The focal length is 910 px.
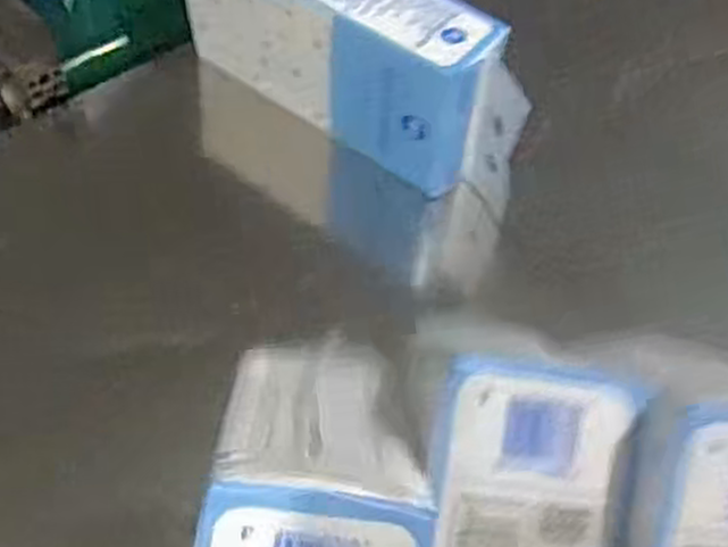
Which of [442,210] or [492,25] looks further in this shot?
[442,210]

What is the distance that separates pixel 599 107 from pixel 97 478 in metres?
0.619

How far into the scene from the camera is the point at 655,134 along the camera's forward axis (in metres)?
0.945

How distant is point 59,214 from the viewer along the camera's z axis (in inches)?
34.92

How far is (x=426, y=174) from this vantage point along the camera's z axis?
852 millimetres

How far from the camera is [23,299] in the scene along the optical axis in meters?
0.850

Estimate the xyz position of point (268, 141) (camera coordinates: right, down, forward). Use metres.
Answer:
(-0.103, -0.145, 0.997)

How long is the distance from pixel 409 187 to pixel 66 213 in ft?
1.091

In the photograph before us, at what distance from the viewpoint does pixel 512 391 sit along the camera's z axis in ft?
1.225

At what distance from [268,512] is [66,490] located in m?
0.430

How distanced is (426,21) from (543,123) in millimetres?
224

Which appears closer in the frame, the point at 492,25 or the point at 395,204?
the point at 492,25

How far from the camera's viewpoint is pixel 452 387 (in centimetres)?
37.0

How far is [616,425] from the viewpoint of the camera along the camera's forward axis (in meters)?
0.376

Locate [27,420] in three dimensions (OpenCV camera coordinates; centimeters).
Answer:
(-29.6, 12.9, 82.4)

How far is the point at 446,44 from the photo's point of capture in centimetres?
76.6

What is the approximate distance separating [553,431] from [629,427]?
0.104 ft

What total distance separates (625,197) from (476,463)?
0.632 m

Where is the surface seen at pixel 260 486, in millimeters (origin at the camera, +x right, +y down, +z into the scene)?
(-37, 76, 334)

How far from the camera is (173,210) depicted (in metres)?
0.930
